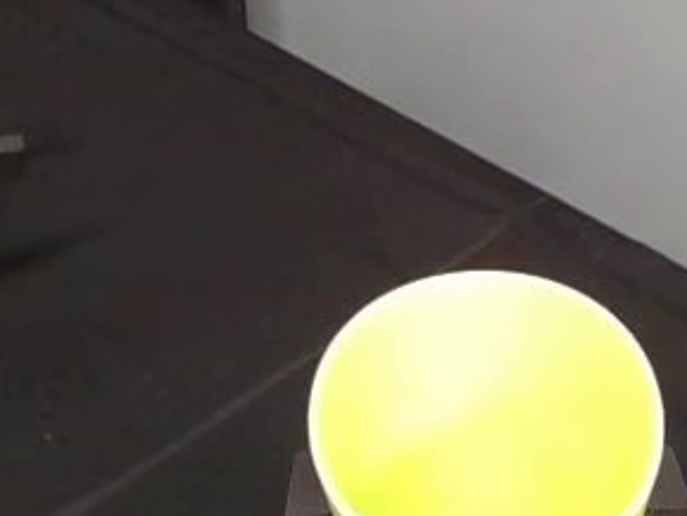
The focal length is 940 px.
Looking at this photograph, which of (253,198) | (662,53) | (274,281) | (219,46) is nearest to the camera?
(274,281)

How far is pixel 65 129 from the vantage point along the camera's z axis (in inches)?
22.60

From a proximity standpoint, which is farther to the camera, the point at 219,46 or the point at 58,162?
the point at 219,46

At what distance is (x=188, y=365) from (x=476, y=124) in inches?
22.72

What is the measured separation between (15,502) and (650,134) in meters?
0.600

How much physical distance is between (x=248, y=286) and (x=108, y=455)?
0.116 metres

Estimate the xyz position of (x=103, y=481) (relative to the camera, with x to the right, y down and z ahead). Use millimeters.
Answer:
(-91, 85, 374)

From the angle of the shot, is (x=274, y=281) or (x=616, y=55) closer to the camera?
(x=274, y=281)

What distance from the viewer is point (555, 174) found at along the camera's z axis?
882 mm

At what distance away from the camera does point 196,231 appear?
50.3 cm

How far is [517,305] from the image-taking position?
175 mm

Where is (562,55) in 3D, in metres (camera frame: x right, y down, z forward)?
(0.196, -0.182, 0.818)

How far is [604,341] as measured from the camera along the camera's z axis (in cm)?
16.7

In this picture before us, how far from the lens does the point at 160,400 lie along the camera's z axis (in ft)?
1.337

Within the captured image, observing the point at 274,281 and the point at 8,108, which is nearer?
the point at 274,281

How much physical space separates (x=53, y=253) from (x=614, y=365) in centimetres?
37.2

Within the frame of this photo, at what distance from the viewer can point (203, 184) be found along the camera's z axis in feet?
1.764

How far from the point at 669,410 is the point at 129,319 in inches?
9.83

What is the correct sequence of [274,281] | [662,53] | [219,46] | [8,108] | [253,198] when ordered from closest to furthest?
1. [274,281]
2. [253,198]
3. [8,108]
4. [219,46]
5. [662,53]

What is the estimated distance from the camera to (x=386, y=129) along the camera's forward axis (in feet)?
1.950

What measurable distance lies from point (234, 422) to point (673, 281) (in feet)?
0.790

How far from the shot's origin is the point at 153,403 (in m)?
0.407

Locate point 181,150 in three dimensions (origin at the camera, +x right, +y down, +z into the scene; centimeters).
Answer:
(-9.5, -6.4, 56.4)
